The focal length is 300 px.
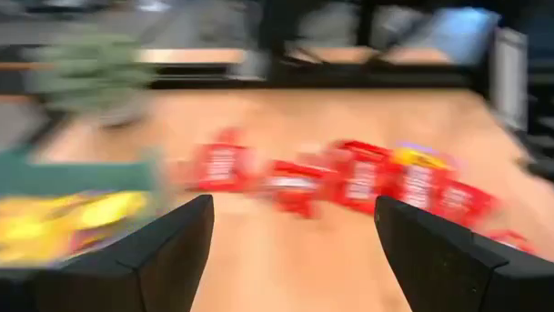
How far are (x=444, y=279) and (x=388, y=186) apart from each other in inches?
11.92

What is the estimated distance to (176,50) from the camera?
69.0 cm

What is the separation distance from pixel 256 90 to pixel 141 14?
3.554 meters

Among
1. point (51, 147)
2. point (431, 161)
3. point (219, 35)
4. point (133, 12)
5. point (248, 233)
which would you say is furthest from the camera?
point (133, 12)

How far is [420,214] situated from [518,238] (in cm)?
32.6

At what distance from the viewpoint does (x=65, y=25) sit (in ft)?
10.178

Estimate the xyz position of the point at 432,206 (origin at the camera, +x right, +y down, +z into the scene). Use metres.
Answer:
(0.177, 0.057, 0.336)

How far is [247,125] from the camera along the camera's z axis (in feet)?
1.579

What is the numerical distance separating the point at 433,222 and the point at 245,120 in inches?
16.94

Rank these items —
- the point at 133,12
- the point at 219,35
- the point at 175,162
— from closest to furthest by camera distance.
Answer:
the point at 175,162 < the point at 219,35 < the point at 133,12

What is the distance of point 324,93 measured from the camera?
0.543m

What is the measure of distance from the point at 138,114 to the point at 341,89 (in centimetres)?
35.9

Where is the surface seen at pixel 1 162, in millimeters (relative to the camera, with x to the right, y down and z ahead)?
(-311, 7, 327)

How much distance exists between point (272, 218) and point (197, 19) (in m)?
3.341

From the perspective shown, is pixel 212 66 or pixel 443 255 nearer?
pixel 443 255

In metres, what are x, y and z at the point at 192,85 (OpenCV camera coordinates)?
(-0.164, -0.136, 0.570)

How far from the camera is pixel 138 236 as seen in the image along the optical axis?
7.1 centimetres

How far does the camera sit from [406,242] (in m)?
0.087

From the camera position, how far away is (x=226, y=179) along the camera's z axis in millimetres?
385

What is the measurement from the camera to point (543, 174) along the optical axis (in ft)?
1.247

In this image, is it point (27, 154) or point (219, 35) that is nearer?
point (27, 154)

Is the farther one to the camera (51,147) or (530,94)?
(530,94)

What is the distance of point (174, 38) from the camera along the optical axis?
2837 mm
